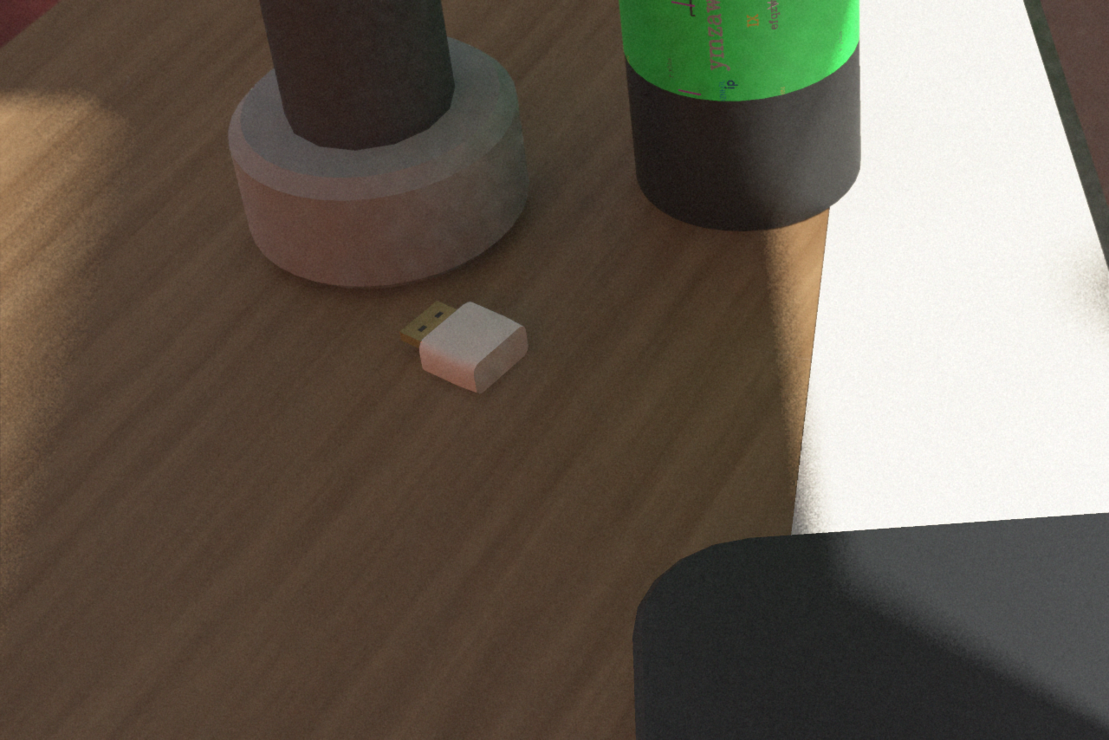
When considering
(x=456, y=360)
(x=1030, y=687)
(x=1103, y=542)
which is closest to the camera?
(x=1030, y=687)

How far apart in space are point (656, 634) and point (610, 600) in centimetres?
2.5

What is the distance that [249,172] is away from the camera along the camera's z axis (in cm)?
52.8

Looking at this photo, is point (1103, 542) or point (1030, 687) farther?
point (1103, 542)

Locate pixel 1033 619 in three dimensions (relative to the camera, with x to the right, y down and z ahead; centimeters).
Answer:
(9.5, 5.0, 41.7)

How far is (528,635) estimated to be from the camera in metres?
0.443

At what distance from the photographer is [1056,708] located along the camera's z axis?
0.400 m

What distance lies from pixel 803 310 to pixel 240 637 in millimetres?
160

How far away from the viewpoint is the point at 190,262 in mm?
555

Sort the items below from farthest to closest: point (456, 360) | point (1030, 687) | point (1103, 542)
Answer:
point (456, 360) → point (1103, 542) → point (1030, 687)

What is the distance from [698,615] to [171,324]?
0.178 meters

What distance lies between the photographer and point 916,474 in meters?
0.466

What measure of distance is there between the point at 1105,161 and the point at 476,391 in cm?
21.6

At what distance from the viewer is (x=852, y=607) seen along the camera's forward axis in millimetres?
425

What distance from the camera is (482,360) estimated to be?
0.498m

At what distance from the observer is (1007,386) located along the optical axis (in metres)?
0.485

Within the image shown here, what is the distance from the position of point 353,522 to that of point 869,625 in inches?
4.80

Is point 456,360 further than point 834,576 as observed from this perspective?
Yes

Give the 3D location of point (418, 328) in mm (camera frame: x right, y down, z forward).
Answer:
(-33, -10, 513)

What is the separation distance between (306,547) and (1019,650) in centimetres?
15.8

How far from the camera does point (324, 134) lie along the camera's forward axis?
52.4 centimetres

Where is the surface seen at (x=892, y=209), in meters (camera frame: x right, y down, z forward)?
(0.087, -0.041, 0.540)

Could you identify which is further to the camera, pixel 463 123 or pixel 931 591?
pixel 463 123
